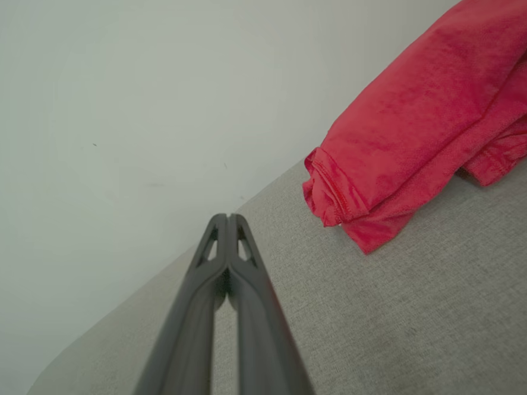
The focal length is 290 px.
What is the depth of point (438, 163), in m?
0.203
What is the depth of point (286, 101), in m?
0.627
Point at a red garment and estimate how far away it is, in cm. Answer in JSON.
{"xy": [492, 91], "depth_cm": 18.1}
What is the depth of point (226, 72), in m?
0.603
